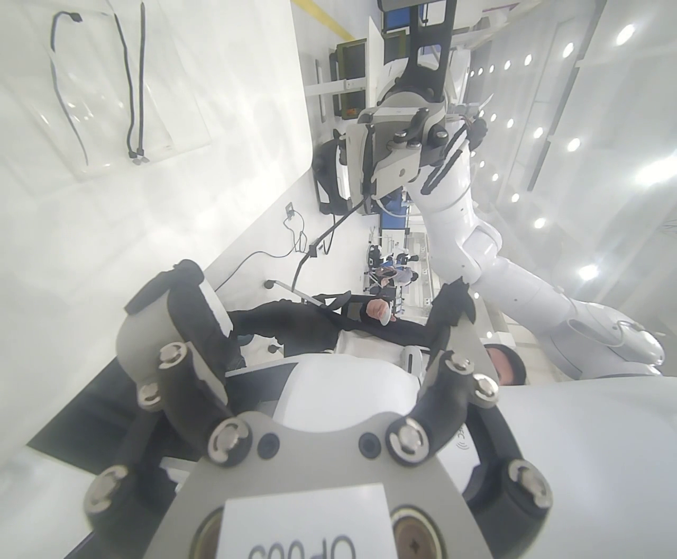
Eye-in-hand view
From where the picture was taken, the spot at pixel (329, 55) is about 2.364 m away.
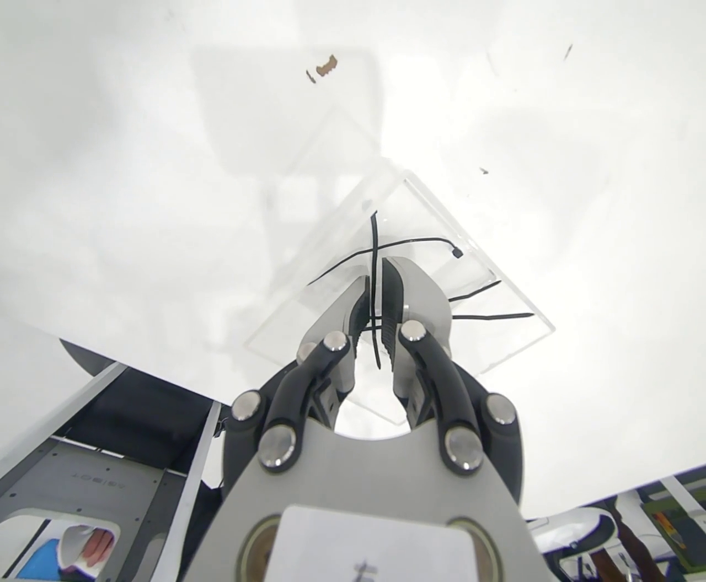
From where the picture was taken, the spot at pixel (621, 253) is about 0.136 m away.
